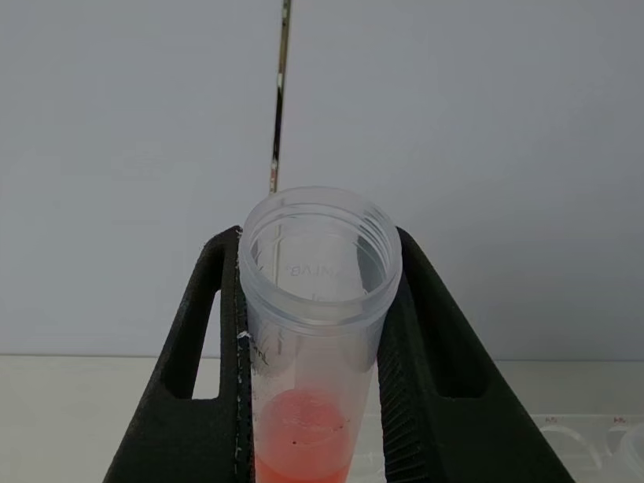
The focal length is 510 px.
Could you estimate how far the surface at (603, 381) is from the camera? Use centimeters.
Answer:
39.3 centimeters
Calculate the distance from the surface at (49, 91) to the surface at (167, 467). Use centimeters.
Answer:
22.8 centimeters
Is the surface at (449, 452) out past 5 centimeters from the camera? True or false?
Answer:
True
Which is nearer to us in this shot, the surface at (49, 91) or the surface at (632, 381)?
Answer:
The surface at (49, 91)
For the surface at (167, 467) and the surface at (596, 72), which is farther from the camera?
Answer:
The surface at (596, 72)
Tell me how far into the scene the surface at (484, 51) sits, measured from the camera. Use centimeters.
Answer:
25.6 centimeters
